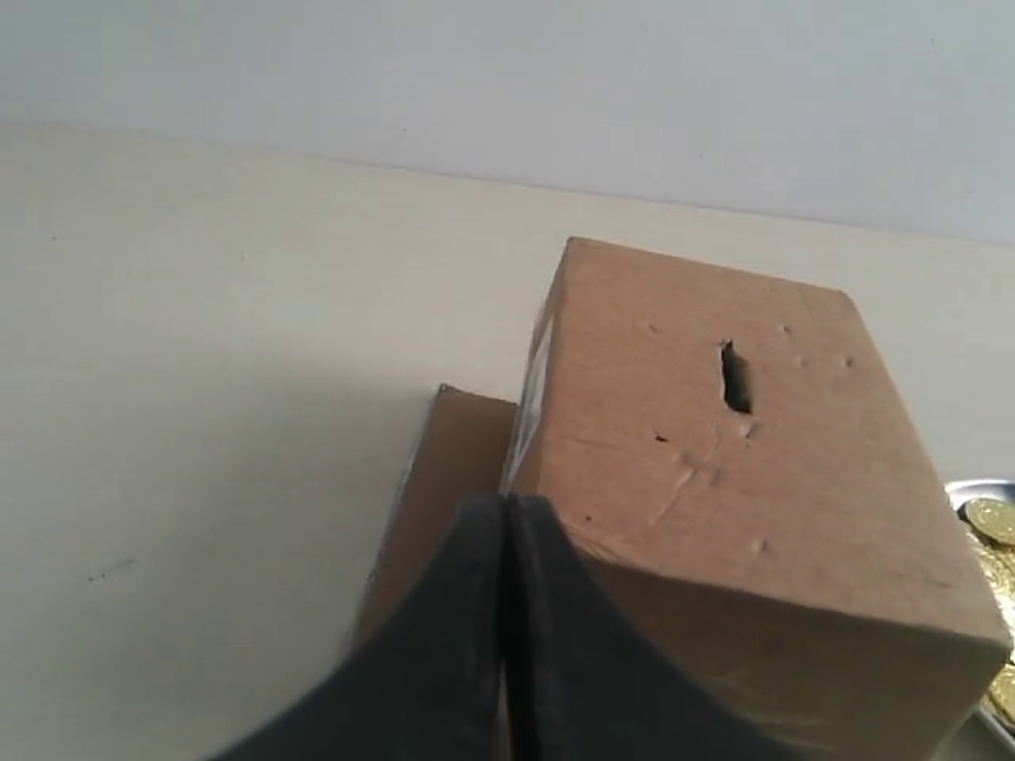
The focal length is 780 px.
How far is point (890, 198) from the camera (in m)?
0.703
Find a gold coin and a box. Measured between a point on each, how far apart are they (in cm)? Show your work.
Gold coin: pixel (992, 516), depth: about 39.9 cm
Box: pixel (714, 428), depth: about 26.5 cm
Difference across the image: about 18.5 cm
Depth difference = 39.9 - 26.5 = 13.4 cm
Straight-line distance = sqrt(difference across the image^2 + depth difference^2) = sqrt(18.5^2 + 13.4^2) = 22.8 cm
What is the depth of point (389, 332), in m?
0.468
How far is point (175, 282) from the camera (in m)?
0.474
